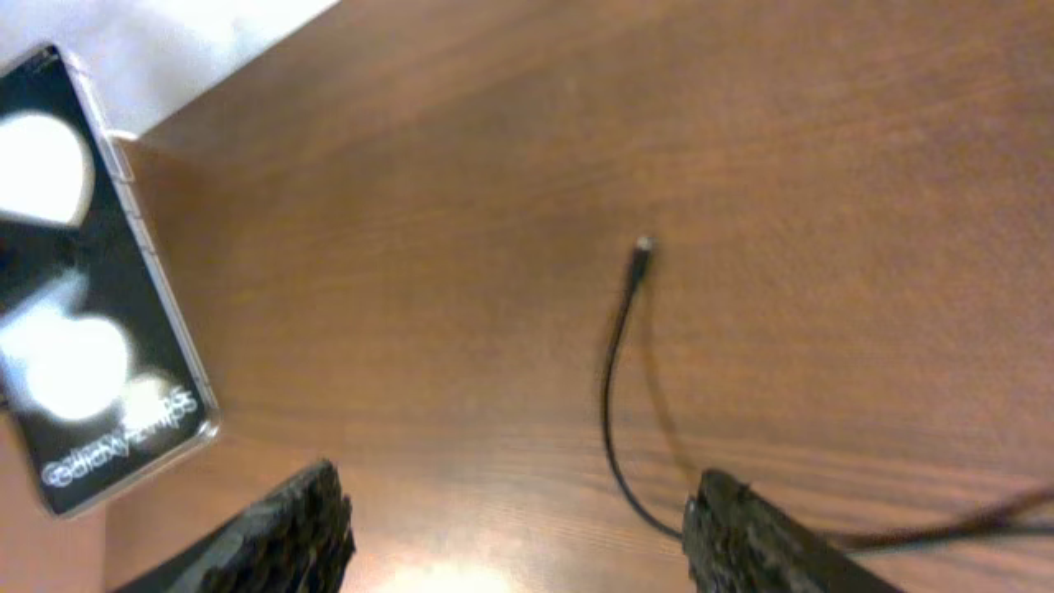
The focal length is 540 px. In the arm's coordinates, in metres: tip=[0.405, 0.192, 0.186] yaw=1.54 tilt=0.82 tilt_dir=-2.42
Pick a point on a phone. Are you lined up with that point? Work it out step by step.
Phone: pixel (104, 379)
Going straight down, the gripper lands at: (769, 415)
Gap right in the image ≈ -0.163 m
Gap up in the image ≈ 0.017 m
Image right, in the arm's axes = (cos(yaw), sin(yaw)) = (cos(1.54), sin(1.54)) = (0.031, 1.000)
Image up, in the arm's axes = (-sin(yaw), cos(yaw)) = (-1.000, 0.031)
Move = gap right * image right + gap up * image up = -0.163 * (0.031, 1.000) + 0.017 * (-1.000, 0.031) = (-0.022, -0.162) m
New position = tip + move = (0.405, 0.192) + (-0.022, -0.162) = (0.383, 0.030) m
Length of the move = sqrt((-0.022)^2 + (-0.162)^2) = 0.163 m
Lined up (within 0.02 m)? 0.163 >= 0.02, so no
